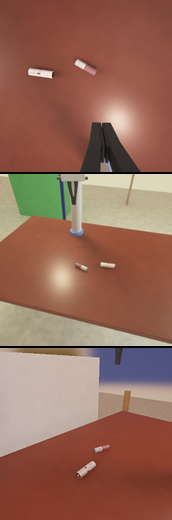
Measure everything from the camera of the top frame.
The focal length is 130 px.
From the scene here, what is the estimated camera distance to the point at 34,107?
430mm

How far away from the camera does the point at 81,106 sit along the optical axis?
41.9 cm

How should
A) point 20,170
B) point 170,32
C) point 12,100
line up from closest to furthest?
point 170,32 < point 12,100 < point 20,170

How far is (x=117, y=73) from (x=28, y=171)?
0.476 metres

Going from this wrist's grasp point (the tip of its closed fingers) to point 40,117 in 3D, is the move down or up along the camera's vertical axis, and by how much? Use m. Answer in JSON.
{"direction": "down", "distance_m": 0.071}

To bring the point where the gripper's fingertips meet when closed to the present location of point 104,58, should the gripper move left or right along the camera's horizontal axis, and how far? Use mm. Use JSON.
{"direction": "right", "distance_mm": 43}

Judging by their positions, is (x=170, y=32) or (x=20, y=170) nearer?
(x=170, y=32)

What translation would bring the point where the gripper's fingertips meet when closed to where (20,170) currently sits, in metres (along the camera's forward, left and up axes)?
(0.391, 0.254, -0.282)

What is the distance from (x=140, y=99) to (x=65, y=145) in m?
0.291

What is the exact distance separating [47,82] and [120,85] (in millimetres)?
224

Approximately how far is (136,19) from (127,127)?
12.57 inches

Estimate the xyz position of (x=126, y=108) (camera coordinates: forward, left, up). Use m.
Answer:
(0.412, -0.126, -0.069)

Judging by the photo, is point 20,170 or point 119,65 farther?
point 20,170

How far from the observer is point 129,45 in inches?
14.67

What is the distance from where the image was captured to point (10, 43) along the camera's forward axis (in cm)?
39.1

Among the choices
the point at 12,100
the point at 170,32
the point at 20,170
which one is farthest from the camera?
the point at 20,170

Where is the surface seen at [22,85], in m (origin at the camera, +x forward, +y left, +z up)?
(0.416, 0.202, 0.002)

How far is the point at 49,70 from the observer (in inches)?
15.79

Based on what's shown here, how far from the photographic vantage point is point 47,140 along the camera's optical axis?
453mm

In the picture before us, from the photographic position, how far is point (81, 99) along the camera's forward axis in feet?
1.362

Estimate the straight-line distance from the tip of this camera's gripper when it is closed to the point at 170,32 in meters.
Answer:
0.384

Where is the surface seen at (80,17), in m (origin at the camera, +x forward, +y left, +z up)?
(0.365, 0.014, 0.188)

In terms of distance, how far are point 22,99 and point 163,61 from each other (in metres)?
0.445

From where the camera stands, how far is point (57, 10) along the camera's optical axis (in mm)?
364

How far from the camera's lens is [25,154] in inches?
18.52

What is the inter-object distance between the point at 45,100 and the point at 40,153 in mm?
199

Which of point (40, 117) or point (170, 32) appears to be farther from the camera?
point (40, 117)
